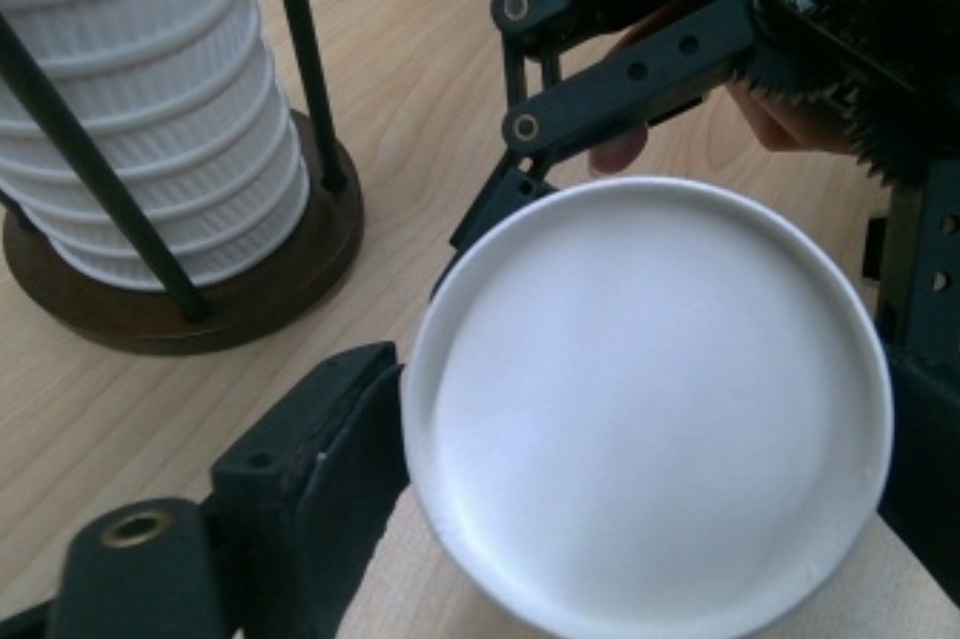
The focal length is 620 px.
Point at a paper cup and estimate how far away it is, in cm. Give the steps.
Location: (649, 391)
Edge pixels: (476, 245), (816, 586)
Apparent span = sqrt((816 - 476)**2 + (586 - 245)**2) = 482 px
Real span ~ 5.4 cm
Depth = focal length * real span / apparent span = 620 * 5.4 / 482 = 6.9 cm
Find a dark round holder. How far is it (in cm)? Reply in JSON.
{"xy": [133, 322], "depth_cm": 18.1}
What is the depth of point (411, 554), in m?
0.169
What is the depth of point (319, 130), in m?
0.195
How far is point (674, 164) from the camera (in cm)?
26.2
